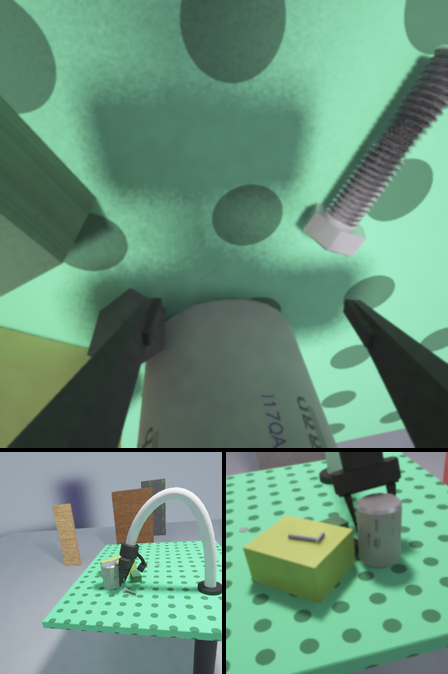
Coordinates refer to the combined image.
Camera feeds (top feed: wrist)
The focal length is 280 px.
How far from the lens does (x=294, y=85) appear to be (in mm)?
80

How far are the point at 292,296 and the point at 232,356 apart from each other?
47 mm

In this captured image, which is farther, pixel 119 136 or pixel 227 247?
pixel 227 247

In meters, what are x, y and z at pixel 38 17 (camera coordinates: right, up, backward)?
(-0.043, 0.048, -0.064)

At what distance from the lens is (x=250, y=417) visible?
0.083 meters

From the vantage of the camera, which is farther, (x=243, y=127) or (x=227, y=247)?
(x=227, y=247)

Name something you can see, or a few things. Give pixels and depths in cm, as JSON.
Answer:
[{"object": "bolt", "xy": [380, 166], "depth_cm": 8.4}]

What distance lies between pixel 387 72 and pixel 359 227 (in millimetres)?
49

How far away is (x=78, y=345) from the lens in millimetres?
132

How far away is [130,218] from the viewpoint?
3.81 inches

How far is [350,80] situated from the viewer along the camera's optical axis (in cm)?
8.1

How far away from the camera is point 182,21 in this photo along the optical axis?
2.67 inches

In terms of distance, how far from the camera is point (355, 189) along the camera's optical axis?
0.089 m

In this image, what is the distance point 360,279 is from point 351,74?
0.091 m

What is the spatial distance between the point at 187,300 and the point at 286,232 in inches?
2.12

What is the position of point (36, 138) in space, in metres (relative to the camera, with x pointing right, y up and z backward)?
(-0.052, 0.024, -0.077)

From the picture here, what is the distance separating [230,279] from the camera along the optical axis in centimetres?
12.0

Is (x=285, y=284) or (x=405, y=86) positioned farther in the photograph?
(x=285, y=284)
